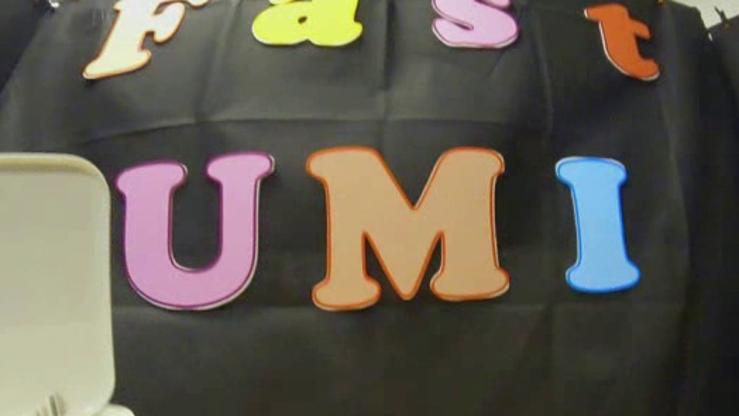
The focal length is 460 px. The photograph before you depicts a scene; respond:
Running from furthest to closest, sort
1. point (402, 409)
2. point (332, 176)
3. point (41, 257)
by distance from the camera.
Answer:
point (332, 176) → point (402, 409) → point (41, 257)

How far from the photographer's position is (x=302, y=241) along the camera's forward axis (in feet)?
2.624

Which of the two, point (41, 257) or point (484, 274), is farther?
point (484, 274)

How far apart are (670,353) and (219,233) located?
3.011 ft

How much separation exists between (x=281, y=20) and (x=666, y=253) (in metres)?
1.001

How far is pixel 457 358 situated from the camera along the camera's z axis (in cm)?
73.7

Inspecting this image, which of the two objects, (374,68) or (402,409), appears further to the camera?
(374,68)

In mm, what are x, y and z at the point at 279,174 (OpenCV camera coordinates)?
(-168, -77, 836)

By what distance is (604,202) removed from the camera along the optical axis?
782 millimetres

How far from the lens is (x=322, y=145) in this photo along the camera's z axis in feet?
2.799

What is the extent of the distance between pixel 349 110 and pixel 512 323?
1.833ft

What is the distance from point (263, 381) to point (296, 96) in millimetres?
630

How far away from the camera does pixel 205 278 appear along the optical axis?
78.4 centimetres

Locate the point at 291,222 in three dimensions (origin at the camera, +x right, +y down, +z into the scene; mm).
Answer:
(-143, 26, 810)

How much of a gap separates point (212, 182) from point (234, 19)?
0.472 meters

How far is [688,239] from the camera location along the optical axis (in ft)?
2.445

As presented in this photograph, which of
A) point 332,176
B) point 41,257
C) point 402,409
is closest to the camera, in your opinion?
point 41,257

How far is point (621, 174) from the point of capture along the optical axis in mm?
798

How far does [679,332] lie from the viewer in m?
0.696

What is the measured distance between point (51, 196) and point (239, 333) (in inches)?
22.48

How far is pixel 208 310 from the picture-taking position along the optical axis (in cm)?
76.6

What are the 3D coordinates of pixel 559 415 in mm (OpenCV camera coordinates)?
(354, 424, 688)
